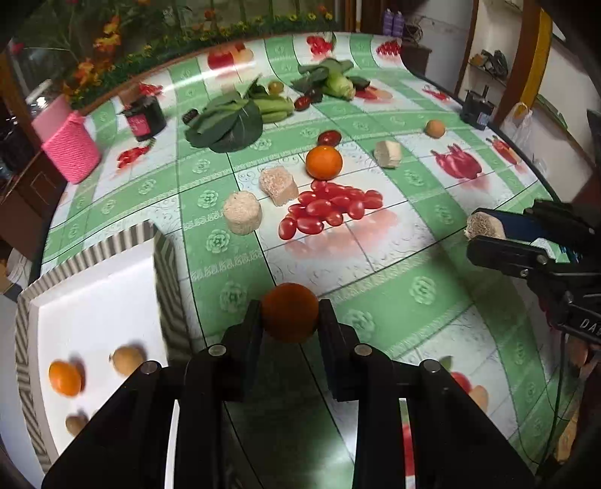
(1) Width across the orange at <324, 160>, please. Use centimeters. No need to be exact.
Solution: 3 cm.
(2) I need to know which is nearer the camera, the black can at <145, 116> or the orange at <324, 160>.
Solution: The orange.
